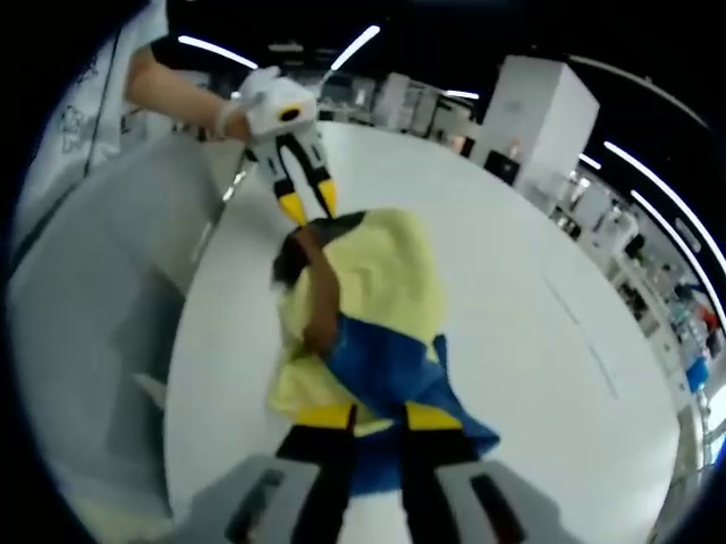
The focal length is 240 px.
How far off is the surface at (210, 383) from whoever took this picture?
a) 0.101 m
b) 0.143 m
b)
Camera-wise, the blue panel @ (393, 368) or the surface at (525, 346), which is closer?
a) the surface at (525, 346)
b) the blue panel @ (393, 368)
b)
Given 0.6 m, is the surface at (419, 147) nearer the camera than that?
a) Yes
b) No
b)
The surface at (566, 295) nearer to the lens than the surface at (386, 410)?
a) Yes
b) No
b)
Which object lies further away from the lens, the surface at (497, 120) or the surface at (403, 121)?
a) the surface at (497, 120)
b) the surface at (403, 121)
b)
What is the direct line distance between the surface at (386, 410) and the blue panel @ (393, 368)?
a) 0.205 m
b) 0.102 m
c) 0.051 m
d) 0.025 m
d)
